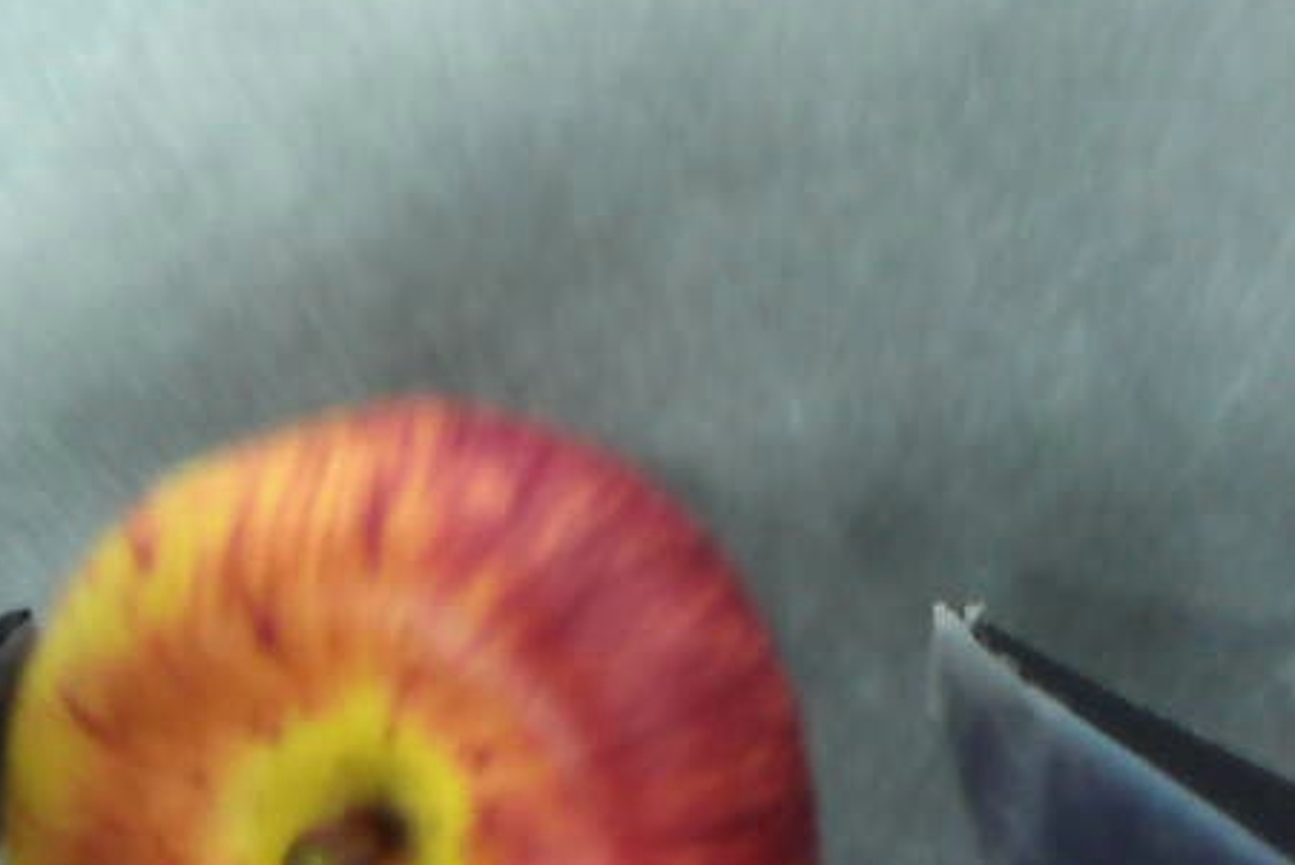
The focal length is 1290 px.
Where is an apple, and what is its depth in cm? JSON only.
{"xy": [426, 774], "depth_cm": 9.9}
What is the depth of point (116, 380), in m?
0.176
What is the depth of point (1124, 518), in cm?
15.8
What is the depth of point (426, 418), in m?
0.114
